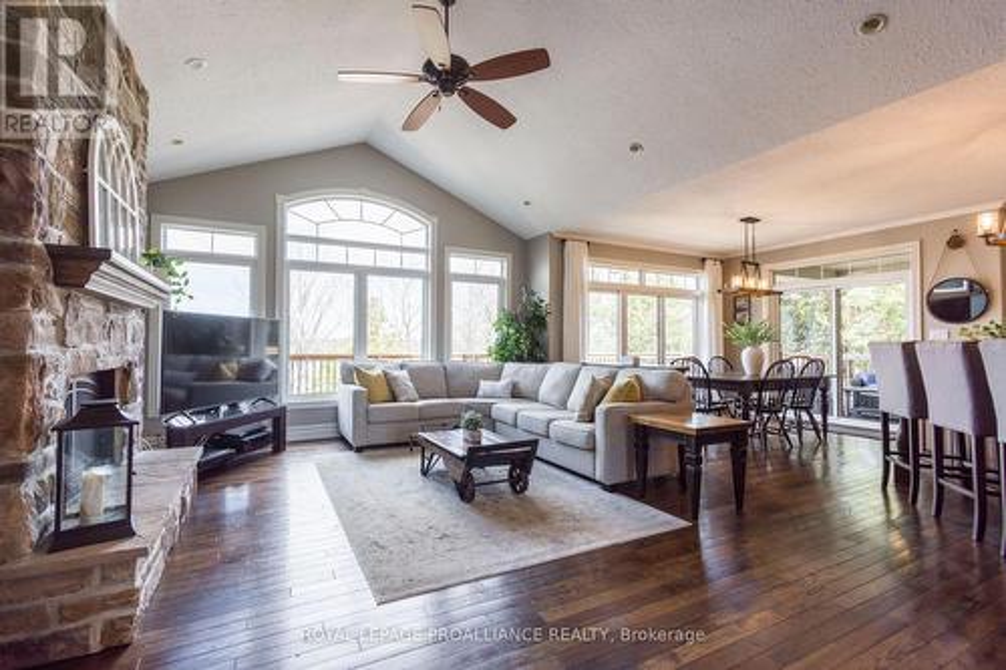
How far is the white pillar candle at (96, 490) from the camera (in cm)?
194.6
